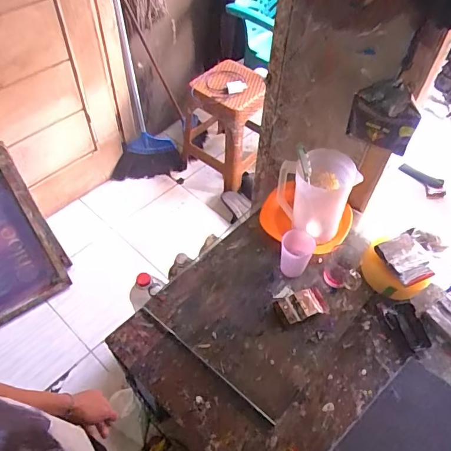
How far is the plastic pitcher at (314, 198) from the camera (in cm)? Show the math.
Edges: (333, 149), (294, 228)
Actual size: about 21.4 cm
Apparent size = sqrt((333 - 294)^2 + (228 - 149)^2) = 88 px
Focal length: about 420 px
Depth = focal length * actual size / apparent size = 420 * 21.4 / 88 = 102.1 cm
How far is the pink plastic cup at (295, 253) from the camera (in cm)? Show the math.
Edges: (297, 228), (297, 277)
Actual size: about 11.6 cm
Apparent size = 277 - 228 = 49 px
Depth = focal length * actual size / apparent size = 420 * 11.6 / 49 = 99.4 cm
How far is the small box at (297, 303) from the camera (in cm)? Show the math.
Edges: (277, 313), (323, 297)
Actual size: about 11.0 cm
Apparent size = sqrt((323 - 277)^2 + (313 - 297)^2) = 49 px
Depth = focal length * actual size / apparent size = 420 * 11.0 / 49 = 94.3 cm
